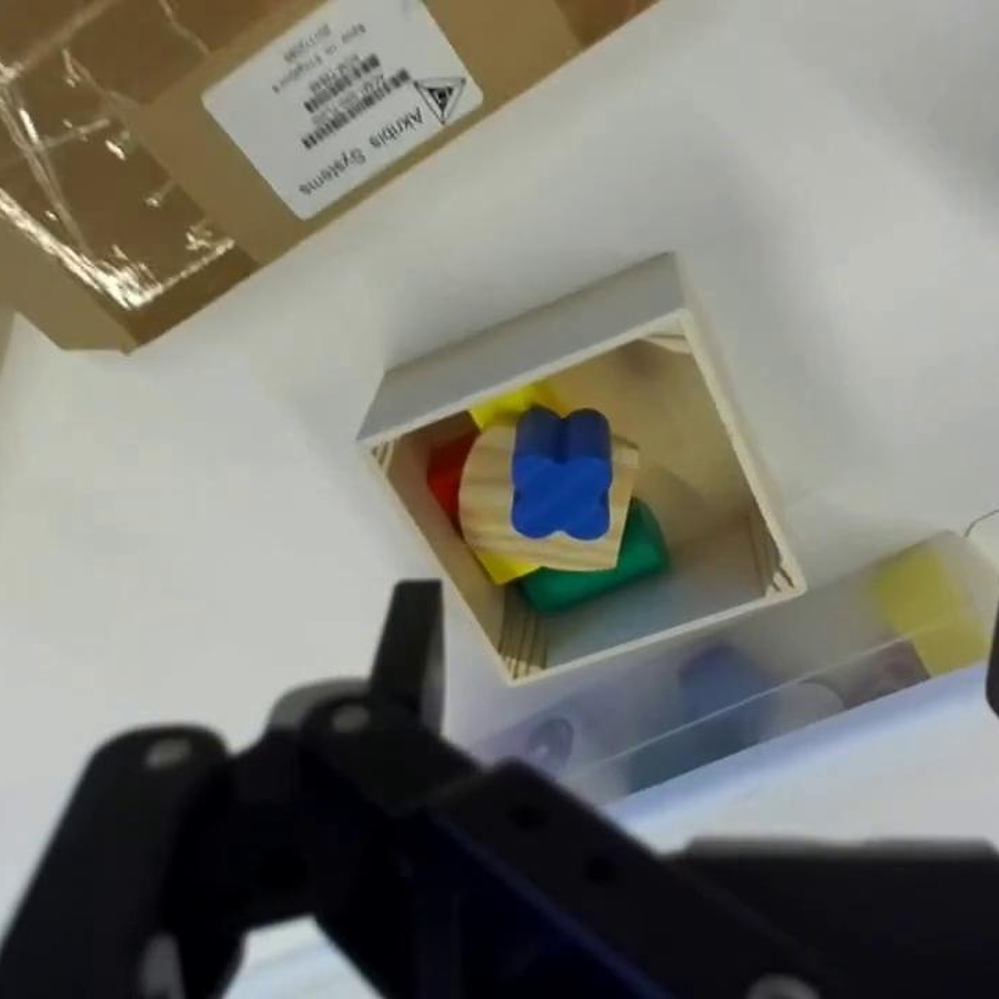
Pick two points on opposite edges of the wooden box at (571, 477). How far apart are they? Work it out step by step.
Physical size ~ 14.4 cm
Edges: (506, 322), (643, 645)
Apparent size = sqrt((643 - 506)**2 + (645 - 322)**2) = 351 px
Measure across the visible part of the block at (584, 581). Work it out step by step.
Physical size ~ 6.5 cm
Edges: (541, 612), (659, 528)
Apparent size = sqrt((659 - 541)**2 + (612 - 528)**2) = 145 px
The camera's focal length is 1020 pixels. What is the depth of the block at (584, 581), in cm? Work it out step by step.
Depth = focal length * physical size / apparent size = 1020 * 6.5 / 145 = 45.7 cm
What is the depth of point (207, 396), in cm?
44.0
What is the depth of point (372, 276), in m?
0.410
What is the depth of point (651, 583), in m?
0.445
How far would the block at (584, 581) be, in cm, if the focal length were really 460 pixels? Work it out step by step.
Depth = focal length * physical size / apparent size = 460 * 6.5 / 145 = 20.6 cm
